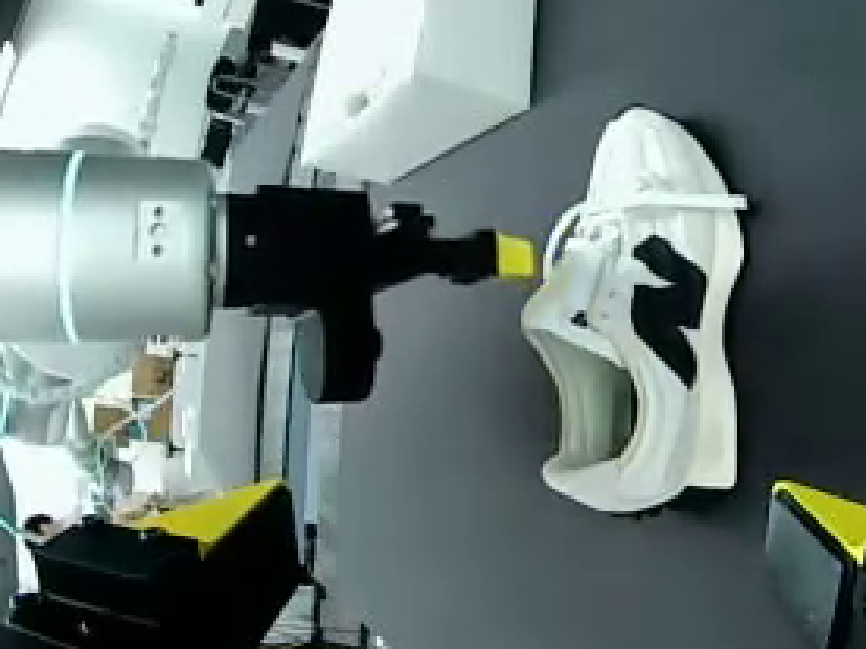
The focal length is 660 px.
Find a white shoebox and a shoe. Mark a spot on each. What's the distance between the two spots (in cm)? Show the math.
White shoebox: pixel (428, 48), depth ≈ 61.9 cm
Shoe: pixel (644, 258), depth ≈ 42.2 cm
Offset across the image ≈ 26.9 cm
Depth offset = 61.9 - 42.2 = 19.7 cm
Distance = sqrt(offset across the image^2 + depth offset^2) = sqrt(26.9^2 + 19.7^2) = 33.3 cm
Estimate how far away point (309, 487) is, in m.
1.236
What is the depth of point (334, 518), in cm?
99.7
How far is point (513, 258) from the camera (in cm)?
41.0
